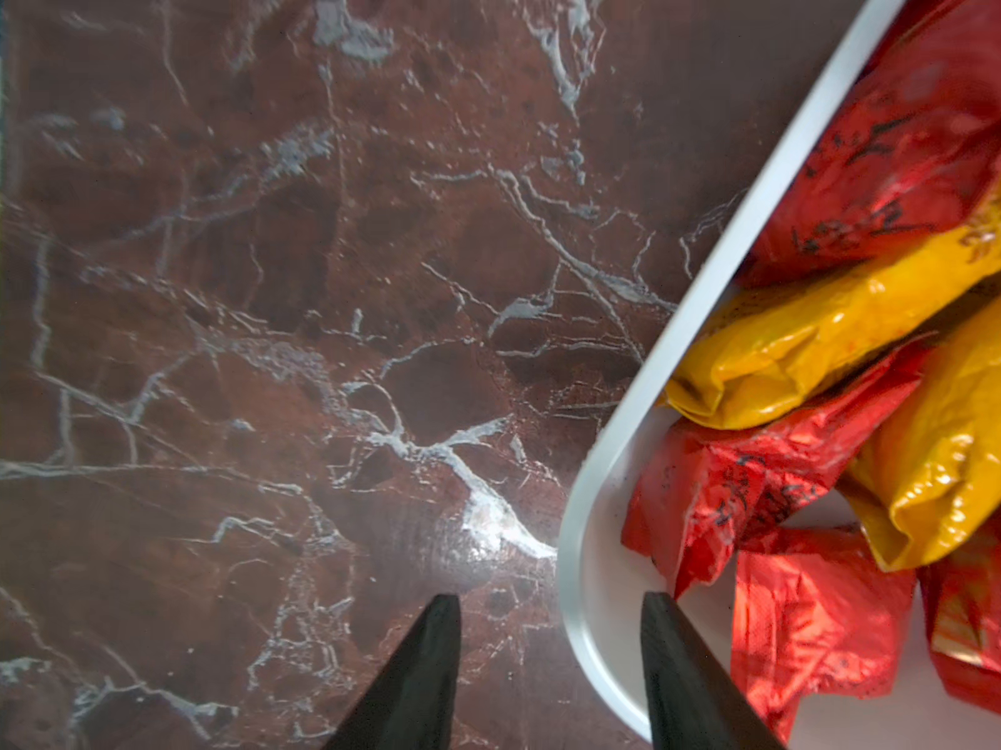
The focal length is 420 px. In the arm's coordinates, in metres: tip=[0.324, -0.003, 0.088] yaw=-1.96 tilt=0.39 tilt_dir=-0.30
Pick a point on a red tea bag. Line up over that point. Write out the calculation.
Red tea bag: pixel (819, 605)
Where the gripper would land: (550, 588)
Error right in the picture: about 0.067 m
Error up in the picture: about -0.004 m
Picture right, in the arm's axes = (cos(yaw), sin(yaw)) = (cos(-1.96), sin(-1.96)) = (-0.379, -0.925)
Picture up, in the arm's axes = (-sin(yaw), cos(yaw)) = (0.925, -0.379)
Move = error right * picture right + error up * picture up = 0.067 * (-0.379, -0.925) + (-0.004) * (0.925, -0.379) = (-0.029, -0.060) m
Target = tip + move = (0.324, -0.003) + (-0.029, -0.060) = (0.295, -0.063) m
Length of the move = sqrt((-0.029)^2 + (-0.060)^2) = 0.067 m
Already lined up (within 0.02 m)? 0.067 >= 0.02, so no
